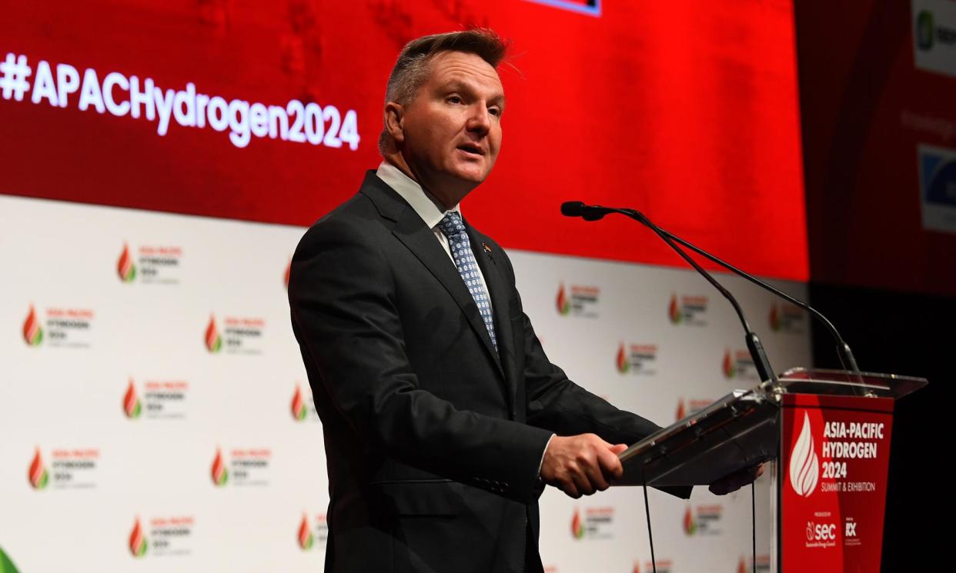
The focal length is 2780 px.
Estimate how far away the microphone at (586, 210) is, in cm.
394.3
